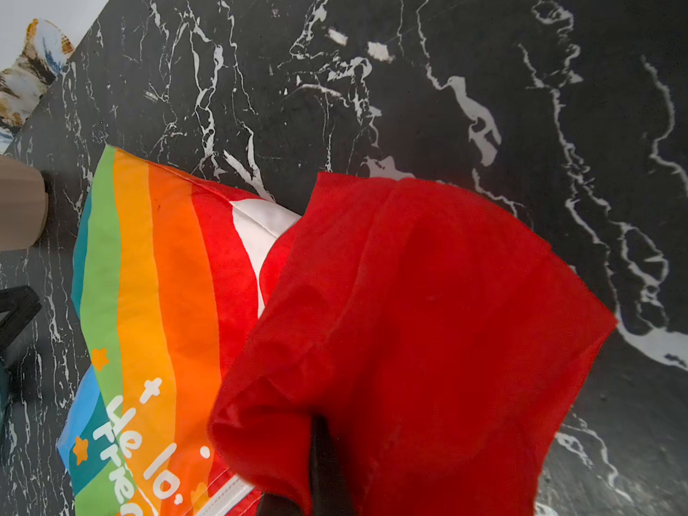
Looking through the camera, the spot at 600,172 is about 155 mm away.
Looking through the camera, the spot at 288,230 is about 196 mm away.
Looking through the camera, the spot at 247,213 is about 208 mm away.
